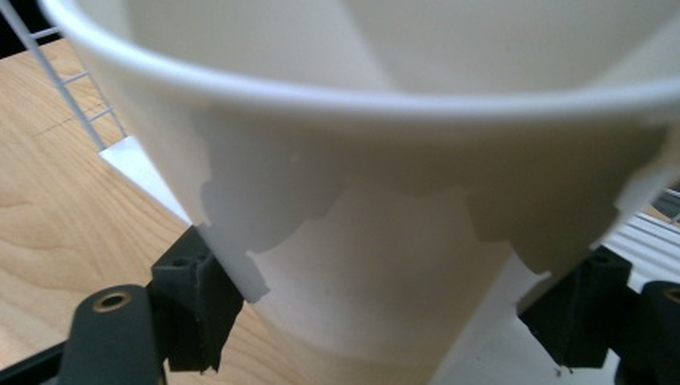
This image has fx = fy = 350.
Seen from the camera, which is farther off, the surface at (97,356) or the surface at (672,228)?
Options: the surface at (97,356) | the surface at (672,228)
the surface at (672,228)
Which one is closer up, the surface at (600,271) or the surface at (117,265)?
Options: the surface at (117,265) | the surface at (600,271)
the surface at (600,271)
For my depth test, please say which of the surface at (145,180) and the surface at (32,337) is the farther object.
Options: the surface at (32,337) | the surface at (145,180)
the surface at (145,180)
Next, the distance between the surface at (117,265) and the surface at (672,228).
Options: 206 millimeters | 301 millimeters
301 millimeters
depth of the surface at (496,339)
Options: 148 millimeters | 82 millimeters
148 millimeters
